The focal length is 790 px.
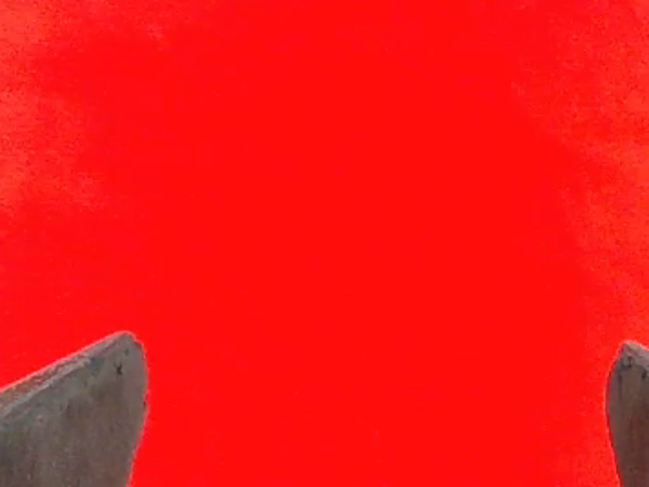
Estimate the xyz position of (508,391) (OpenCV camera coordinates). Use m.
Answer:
(0.069, 0.056, 0.288)

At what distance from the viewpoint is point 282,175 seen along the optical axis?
0.836 ft

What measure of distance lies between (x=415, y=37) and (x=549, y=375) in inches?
5.33

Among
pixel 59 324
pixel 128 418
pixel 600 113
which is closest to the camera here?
pixel 128 418

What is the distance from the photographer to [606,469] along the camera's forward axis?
0.310 metres

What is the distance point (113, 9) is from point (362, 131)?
83 millimetres

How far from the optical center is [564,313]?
0.290 metres

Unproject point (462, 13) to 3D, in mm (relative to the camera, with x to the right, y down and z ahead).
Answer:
(47, -77, 261)

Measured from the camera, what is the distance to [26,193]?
238 mm

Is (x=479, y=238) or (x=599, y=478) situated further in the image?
(x=599, y=478)

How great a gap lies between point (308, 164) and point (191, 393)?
0.273ft

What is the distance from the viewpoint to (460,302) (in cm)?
27.7

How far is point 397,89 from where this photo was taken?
259 millimetres

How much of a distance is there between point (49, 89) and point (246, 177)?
0.061 meters

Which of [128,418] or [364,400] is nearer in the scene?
[128,418]

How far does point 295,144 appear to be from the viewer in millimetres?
254

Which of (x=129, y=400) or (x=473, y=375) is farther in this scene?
(x=473, y=375)

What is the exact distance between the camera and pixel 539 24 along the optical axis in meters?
0.269

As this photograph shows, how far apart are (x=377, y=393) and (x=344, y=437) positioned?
0.062 feet

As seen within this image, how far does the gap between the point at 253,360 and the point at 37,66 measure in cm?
11.0

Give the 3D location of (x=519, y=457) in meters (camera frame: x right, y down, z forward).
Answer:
(0.076, 0.083, 0.295)

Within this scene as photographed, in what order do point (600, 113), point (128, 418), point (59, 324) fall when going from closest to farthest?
point (128, 418), point (59, 324), point (600, 113)

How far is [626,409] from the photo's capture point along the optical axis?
0.131 m
